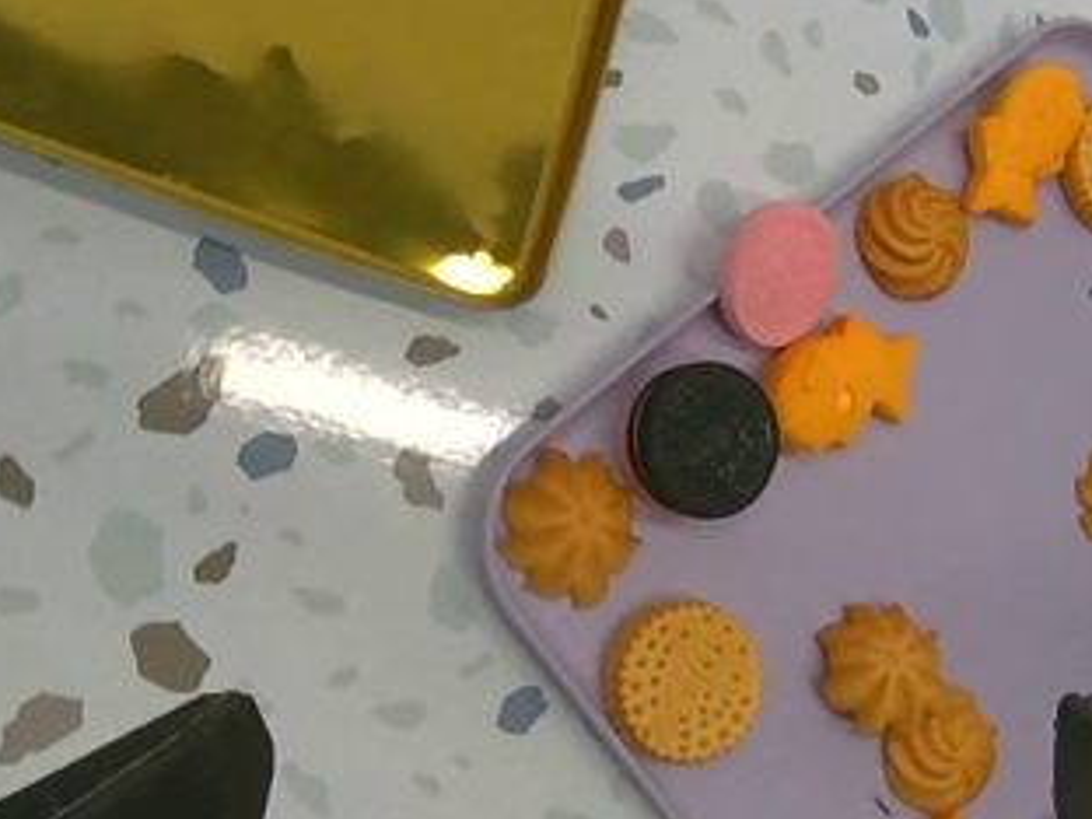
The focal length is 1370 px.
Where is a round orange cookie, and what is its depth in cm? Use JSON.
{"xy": [687, 663], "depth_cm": 39.7}
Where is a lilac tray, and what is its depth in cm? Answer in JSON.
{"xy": [943, 516], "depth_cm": 45.4}
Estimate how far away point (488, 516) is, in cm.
37.4
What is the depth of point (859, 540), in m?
0.438
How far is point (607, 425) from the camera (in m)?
0.402
